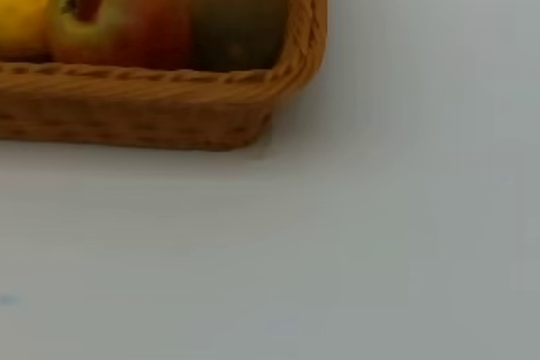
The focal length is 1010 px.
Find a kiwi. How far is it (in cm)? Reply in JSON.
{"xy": [237, 4], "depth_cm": 55.2}
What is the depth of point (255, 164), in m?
0.552
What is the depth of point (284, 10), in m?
0.571
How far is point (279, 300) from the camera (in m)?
0.487
